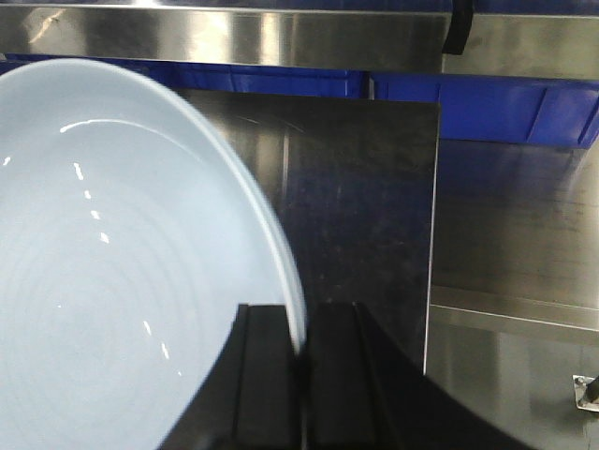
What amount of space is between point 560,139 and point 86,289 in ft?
3.507

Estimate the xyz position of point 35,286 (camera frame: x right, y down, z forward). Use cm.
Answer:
(-9.5, 2.8, 17.0)

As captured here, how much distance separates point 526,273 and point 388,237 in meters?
0.532

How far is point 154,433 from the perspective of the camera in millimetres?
149

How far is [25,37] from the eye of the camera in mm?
516

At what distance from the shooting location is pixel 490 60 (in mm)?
427

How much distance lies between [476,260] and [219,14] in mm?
613

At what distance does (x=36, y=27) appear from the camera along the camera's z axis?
1.676 feet

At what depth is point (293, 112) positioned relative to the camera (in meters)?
0.521

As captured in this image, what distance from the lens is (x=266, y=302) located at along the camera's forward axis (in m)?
0.135

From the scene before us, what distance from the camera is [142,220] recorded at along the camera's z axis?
164 mm

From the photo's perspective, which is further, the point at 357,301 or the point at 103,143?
the point at 357,301

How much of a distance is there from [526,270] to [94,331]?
79.4 centimetres

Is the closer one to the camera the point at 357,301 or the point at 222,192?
the point at 222,192

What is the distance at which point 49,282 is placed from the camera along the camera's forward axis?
17.0 centimetres

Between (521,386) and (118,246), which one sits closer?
(118,246)

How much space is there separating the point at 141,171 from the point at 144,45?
1.245ft

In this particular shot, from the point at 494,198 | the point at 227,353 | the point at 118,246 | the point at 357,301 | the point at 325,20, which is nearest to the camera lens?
the point at 227,353

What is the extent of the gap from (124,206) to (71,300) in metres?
0.040

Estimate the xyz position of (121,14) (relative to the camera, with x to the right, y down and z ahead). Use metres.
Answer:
(-0.182, -0.200, 0.484)

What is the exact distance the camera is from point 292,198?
42.8 cm

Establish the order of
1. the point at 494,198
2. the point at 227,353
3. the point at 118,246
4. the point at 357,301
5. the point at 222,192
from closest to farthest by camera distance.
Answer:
the point at 227,353 → the point at 222,192 → the point at 118,246 → the point at 357,301 → the point at 494,198

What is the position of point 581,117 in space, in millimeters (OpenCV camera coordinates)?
(580, -186, 961)
